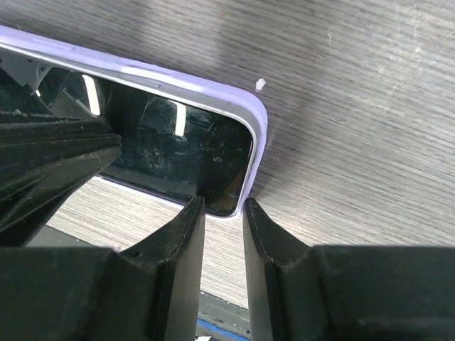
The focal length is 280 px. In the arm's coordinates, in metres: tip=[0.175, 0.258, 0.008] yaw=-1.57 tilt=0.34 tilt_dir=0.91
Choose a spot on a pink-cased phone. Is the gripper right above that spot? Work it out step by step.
Pink-cased phone: at (228, 101)
Spot straight below the gripper: (223, 203)
Error right in the picture ≈ 0.004 m
Error up in the picture ≈ 0.060 m
Picture right, in the arm's axes = (cos(yaw), sin(yaw)) = (cos(-1.57), sin(-1.57)) = (0.001, -1.000)
Picture up, in the arm's axes = (-sin(yaw), cos(yaw)) = (1.000, 0.001)
Move = error right · picture right + error up · picture up = 0.004 · (0.001, -1.000) + 0.060 · (1.000, 0.001) = (0.060, -0.004) m
New position = tip + move = (0.175, 0.258) + (0.060, -0.004) = (0.235, 0.254) m
Length of the move = √(0.060² + (-0.004)²) = 0.060 m
Lined up (within 0.02 m)? 0.060 ≥ 0.02, so no
